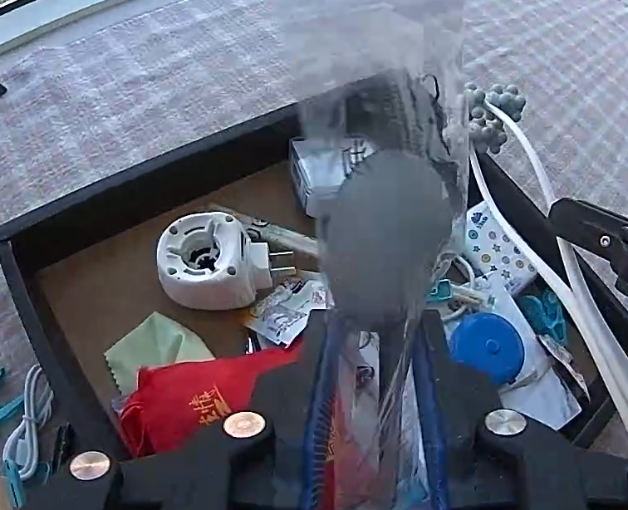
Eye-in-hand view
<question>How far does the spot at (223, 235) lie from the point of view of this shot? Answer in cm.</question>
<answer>30.1 cm</answer>
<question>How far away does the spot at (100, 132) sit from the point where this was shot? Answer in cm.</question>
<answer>37.6 cm</answer>
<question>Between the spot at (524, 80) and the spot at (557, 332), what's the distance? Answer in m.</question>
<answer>0.316 m</answer>
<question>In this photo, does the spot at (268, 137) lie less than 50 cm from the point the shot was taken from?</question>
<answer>Yep</answer>
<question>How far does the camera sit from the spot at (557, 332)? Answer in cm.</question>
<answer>33.6 cm</answer>
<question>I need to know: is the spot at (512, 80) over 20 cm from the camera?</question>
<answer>Yep</answer>
